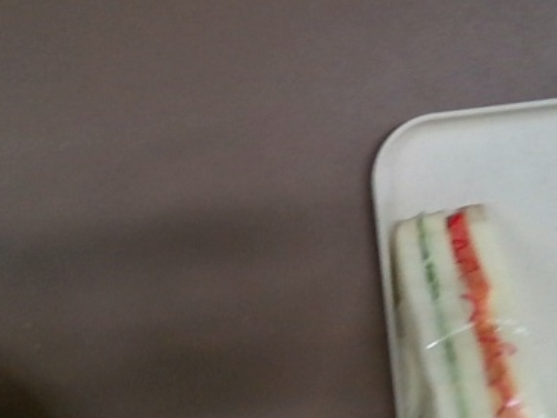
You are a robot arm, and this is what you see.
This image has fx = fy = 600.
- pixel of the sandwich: (476,348)
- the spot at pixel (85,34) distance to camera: 0.335 meters
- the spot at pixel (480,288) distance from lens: 0.292 meters
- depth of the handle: not in this picture
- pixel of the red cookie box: red cookie box not visible
